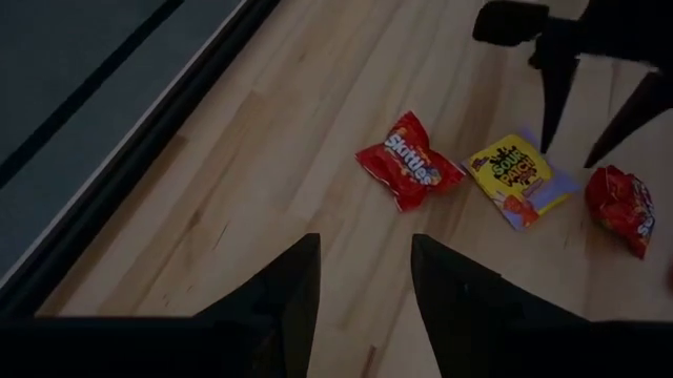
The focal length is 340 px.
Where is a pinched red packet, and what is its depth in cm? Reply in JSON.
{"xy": [412, 169], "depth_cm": 30.3}
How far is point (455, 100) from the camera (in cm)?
35.4
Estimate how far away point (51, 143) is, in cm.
127.4
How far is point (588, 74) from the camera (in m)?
0.38
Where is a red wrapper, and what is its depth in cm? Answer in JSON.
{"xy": [617, 198], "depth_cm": 29.1}
